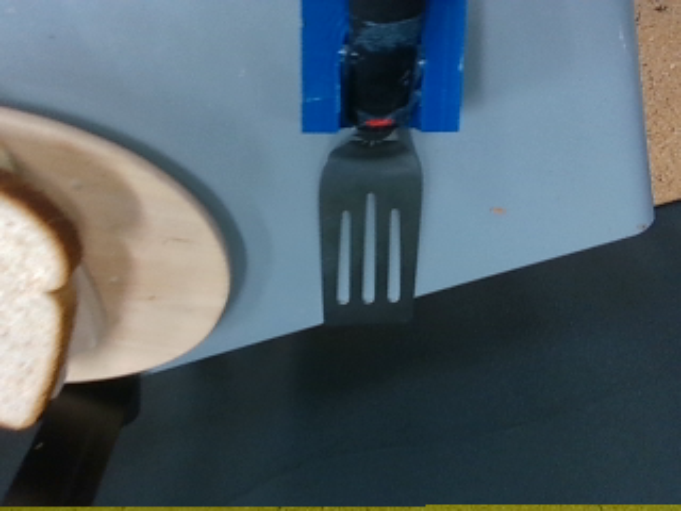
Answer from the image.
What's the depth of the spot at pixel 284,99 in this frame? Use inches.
9.8 inches
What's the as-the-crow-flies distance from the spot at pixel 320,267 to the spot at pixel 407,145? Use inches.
2.7 inches
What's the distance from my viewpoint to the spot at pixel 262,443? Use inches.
18.4 inches
